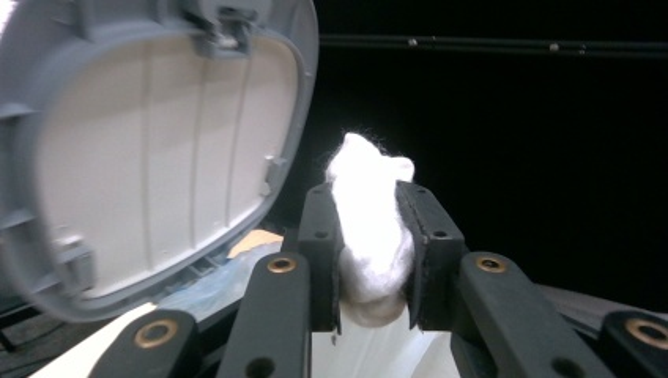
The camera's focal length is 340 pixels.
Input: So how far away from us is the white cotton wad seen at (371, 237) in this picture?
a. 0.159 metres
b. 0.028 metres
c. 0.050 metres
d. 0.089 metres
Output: d
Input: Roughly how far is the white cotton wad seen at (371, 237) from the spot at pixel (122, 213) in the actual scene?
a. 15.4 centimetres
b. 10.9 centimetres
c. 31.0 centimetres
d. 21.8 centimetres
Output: a
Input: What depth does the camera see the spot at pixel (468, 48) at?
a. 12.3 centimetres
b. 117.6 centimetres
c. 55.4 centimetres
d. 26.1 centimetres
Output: b
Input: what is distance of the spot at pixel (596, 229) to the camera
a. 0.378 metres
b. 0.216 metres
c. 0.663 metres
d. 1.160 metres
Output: d
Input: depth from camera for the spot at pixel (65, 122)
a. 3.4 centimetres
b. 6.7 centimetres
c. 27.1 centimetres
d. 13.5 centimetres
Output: d
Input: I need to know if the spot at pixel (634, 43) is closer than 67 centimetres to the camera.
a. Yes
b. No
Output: b
